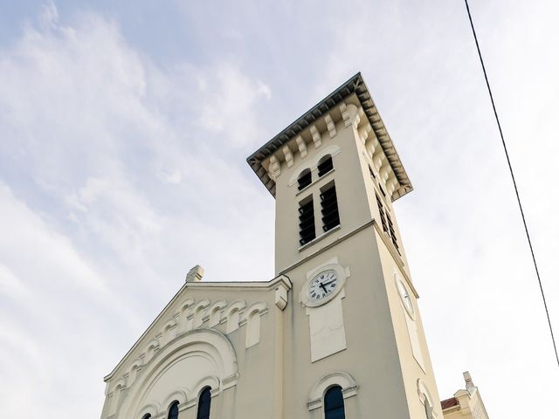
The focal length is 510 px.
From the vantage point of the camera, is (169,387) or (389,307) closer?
(389,307)

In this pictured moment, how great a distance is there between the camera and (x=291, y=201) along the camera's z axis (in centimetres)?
2083

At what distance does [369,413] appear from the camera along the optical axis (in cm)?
1157

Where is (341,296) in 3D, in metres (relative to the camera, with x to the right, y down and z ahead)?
(1.77, 2.50, 14.68)

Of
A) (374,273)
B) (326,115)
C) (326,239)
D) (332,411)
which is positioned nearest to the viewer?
(332,411)

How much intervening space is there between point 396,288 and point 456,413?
7398 millimetres

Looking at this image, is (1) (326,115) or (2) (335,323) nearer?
(2) (335,323)

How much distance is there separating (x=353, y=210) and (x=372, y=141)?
22.2 feet

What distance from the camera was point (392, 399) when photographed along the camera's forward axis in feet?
37.7

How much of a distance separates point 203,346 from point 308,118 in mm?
11069

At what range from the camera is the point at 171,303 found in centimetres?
1930

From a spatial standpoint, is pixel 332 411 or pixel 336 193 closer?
pixel 332 411

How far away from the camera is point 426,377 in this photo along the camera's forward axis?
1454cm

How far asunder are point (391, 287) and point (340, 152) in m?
7.66

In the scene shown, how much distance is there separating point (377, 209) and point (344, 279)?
4255 mm

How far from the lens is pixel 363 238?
1589 cm

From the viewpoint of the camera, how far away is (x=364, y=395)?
39.2 ft

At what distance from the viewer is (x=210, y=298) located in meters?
17.9

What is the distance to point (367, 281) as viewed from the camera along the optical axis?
14.5 metres

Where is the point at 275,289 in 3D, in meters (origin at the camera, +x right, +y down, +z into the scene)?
(-0.12, 2.50, 15.95)

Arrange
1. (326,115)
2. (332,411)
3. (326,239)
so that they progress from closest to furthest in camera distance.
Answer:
(332,411) < (326,239) < (326,115)

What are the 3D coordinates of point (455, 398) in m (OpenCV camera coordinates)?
(6.74, 7.24, 19.55)

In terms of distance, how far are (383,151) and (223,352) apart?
42.2 feet
